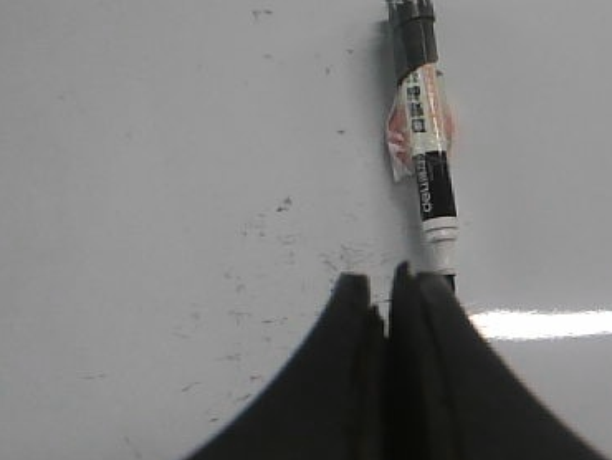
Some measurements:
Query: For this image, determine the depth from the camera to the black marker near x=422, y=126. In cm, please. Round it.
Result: The black marker near x=422, y=126 sits about 33 centimeters away.
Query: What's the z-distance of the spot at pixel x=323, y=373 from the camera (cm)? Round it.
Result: Depth: 8 centimeters.
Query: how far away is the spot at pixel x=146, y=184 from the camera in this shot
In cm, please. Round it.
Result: About 37 centimeters.
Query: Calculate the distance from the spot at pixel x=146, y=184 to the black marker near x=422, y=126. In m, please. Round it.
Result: Roughly 0.12 meters in a straight line.
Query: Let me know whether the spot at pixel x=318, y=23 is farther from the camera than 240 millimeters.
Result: yep
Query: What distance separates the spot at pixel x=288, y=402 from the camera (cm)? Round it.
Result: The depth is 8 centimeters.
